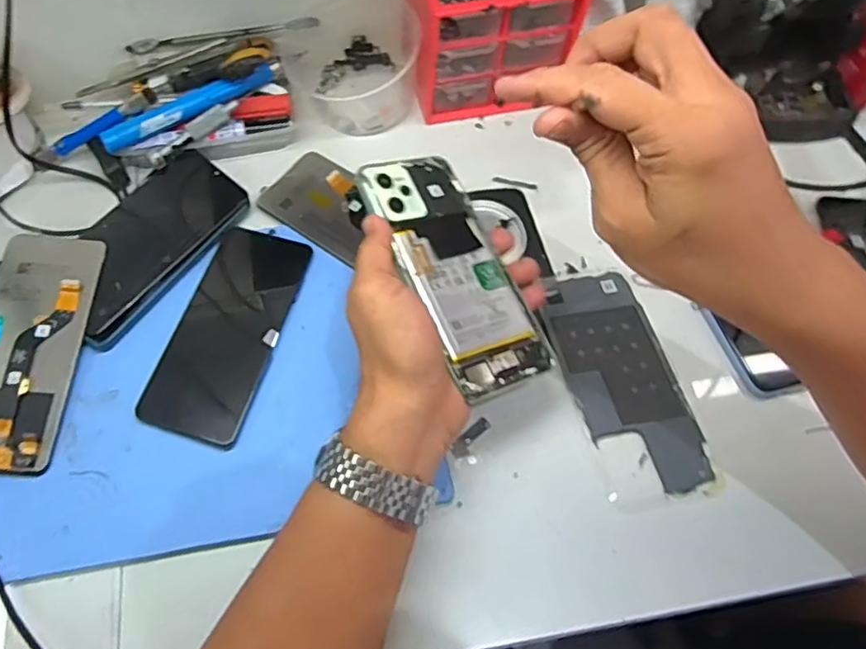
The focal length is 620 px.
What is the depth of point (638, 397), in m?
0.418
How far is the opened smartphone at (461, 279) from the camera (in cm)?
39.3
